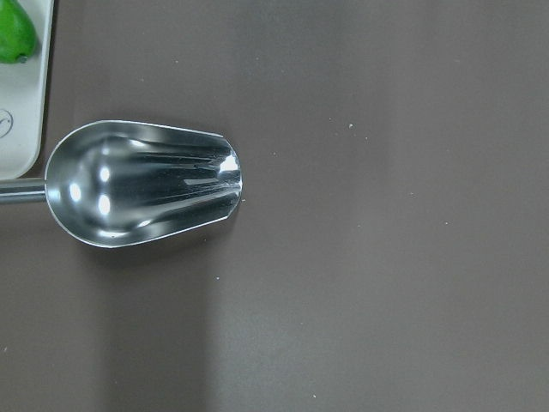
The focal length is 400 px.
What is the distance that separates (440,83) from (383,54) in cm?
5.6

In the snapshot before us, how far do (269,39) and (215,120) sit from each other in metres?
0.085

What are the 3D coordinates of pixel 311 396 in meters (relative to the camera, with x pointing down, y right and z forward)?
(0.169, 0.032, 0.349)

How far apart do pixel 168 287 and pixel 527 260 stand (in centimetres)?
31.7

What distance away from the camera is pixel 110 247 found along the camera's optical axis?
343 mm

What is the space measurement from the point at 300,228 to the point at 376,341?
119 millimetres

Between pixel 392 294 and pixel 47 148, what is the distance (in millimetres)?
324

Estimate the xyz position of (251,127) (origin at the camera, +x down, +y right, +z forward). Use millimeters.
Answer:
(-67, -21, 344)

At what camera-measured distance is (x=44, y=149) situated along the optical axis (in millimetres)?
339

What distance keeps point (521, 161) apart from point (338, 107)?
169 mm

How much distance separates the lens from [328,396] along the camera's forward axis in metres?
0.349

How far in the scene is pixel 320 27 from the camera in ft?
1.128

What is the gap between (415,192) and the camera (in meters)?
0.348

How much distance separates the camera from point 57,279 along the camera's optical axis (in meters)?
0.342

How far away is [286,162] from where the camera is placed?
0.345m

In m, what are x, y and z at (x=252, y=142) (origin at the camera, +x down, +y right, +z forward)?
(-0.054, -0.020, 0.344)

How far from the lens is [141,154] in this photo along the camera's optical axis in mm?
320

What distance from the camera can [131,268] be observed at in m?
0.343
